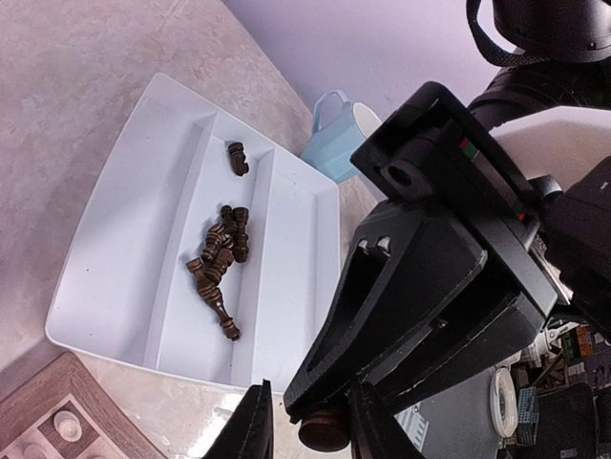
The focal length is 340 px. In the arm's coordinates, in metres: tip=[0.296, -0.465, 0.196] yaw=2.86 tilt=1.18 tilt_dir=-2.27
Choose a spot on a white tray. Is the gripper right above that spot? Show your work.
White tray: at (128, 306)
Spot straight below the gripper: (310, 397)
Gap right in the image ≈ -0.018 m
Gap up in the image ≈ 0.068 m
Image right, in the arm's axes = (cos(yaw), sin(yaw)) = (cos(2.86), sin(2.86)) = (-0.961, 0.278)
Image up, in the arm's axes = (-sin(yaw), cos(yaw)) = (-0.278, -0.961)
Move = gap right × image right + gap up × image up = -0.018 × (-0.961, 0.278) + 0.068 × (-0.278, -0.961) = (-0.002, -0.070) m
New position = tip + move = (0.296, -0.465) + (-0.002, -0.070) = (0.294, -0.535) m
Distance to move = √((-0.002)² + (-0.070)²) = 0.070 m
Lined up (within 0.02 m)? 0.070 ≥ 0.02, so no
